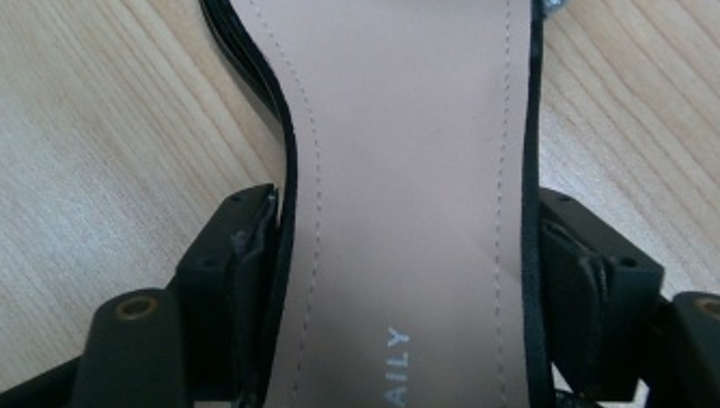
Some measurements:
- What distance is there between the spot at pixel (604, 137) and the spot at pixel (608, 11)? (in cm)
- approximately 3.4 cm
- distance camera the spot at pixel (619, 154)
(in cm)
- approximately 12.2 cm
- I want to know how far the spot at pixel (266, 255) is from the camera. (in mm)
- approximately 82 mm
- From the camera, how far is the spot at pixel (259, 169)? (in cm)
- approximately 12.1 cm
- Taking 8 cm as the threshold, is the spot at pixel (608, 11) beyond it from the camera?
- yes
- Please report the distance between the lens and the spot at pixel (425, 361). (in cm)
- approximately 7.8 cm
